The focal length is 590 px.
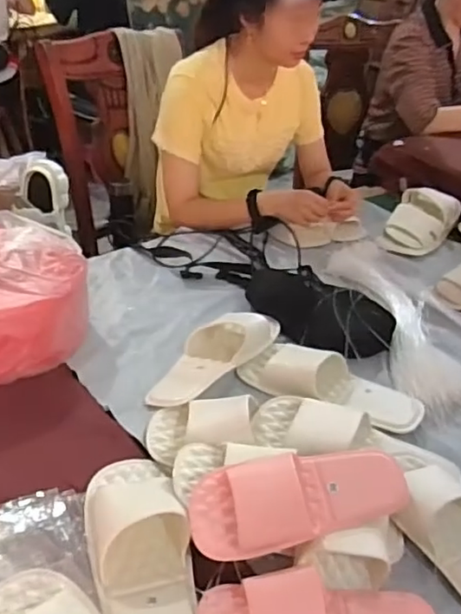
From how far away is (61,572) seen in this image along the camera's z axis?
58.0 centimetres

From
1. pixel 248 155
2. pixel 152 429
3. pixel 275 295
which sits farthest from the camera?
pixel 248 155

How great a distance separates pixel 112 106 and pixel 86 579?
117.9 centimetres

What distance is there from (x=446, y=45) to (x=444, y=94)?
11.9cm

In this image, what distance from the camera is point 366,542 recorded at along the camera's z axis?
608 mm

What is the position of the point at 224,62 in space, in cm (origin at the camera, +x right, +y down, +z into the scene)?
(-1.1, -46.6, 115.9)

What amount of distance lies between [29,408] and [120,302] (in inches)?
10.36

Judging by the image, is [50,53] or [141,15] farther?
[141,15]

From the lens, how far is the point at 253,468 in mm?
603

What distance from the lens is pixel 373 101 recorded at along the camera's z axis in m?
1.779

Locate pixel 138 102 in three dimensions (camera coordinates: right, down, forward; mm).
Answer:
(-229, -504, 1496)

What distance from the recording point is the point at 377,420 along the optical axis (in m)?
0.793

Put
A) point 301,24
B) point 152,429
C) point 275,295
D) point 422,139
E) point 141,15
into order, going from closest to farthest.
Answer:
1. point 152,429
2. point 275,295
3. point 301,24
4. point 422,139
5. point 141,15

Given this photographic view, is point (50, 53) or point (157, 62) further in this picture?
point (157, 62)

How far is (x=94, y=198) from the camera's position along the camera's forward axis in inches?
58.55

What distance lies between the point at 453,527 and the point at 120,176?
3.882 ft

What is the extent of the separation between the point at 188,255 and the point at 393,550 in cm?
61.4

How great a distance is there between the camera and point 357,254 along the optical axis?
109.4cm

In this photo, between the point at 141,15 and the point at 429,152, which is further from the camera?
the point at 141,15

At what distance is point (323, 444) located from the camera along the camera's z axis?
69.0cm

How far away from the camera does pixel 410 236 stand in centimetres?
116.1

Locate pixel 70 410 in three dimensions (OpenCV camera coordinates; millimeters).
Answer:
(-216, 140, 792)

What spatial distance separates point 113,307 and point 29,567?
1.543 feet
